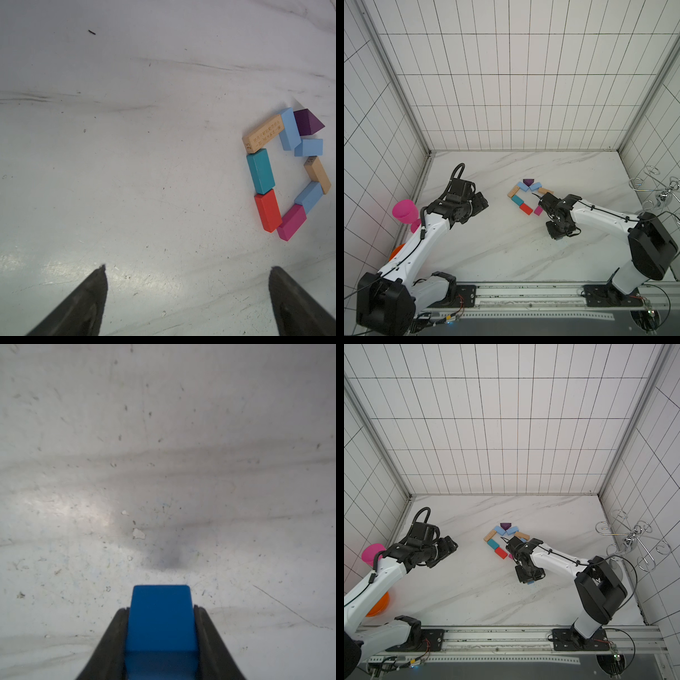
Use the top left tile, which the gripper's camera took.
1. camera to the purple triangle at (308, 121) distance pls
About 308 millimeters.
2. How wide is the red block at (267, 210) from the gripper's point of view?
About 34 millimeters.
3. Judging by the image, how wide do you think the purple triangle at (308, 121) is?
About 34 millimeters.
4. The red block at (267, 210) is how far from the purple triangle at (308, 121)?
About 151 millimeters.
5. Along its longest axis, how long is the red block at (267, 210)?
About 62 millimeters.
